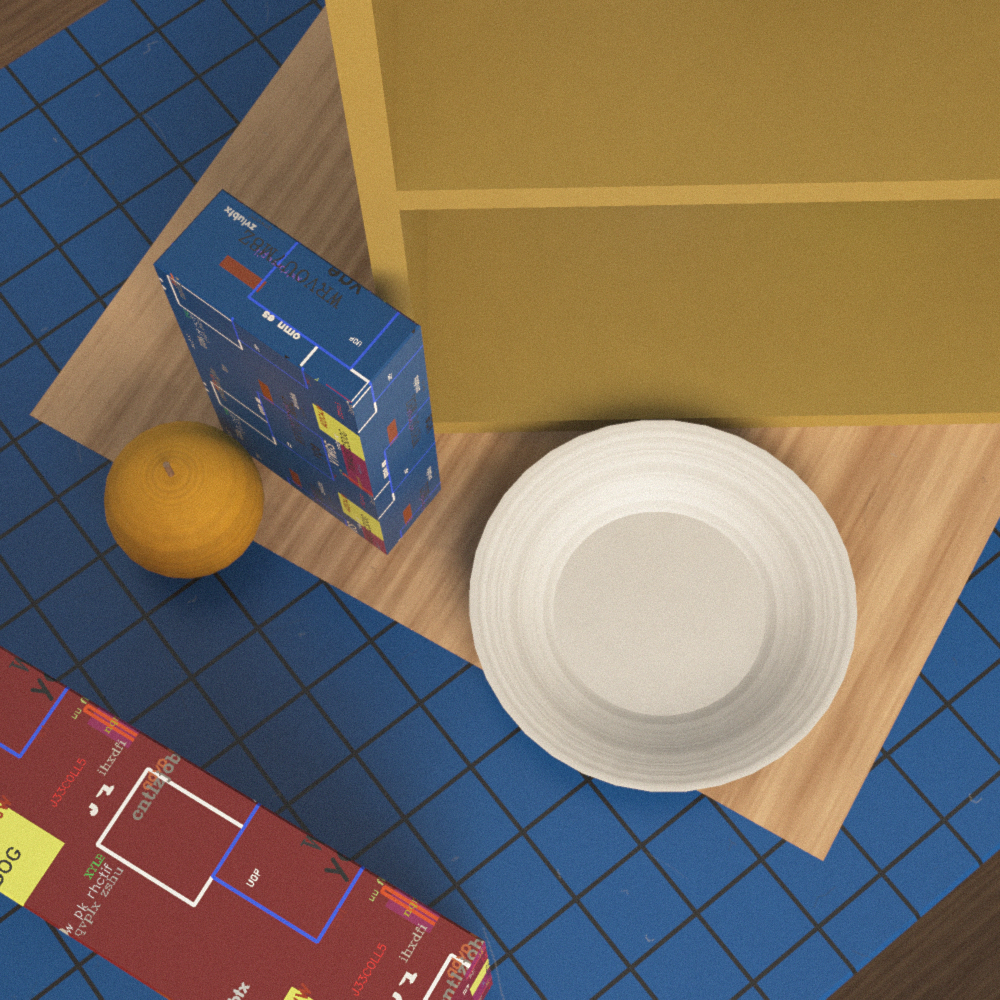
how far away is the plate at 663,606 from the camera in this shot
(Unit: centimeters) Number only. 71.5
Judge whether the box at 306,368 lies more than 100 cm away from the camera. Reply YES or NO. NO
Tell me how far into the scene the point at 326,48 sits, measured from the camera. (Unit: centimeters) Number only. 81.3
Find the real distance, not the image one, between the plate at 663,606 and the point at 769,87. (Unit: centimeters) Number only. 23.2
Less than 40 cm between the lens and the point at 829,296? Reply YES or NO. NO
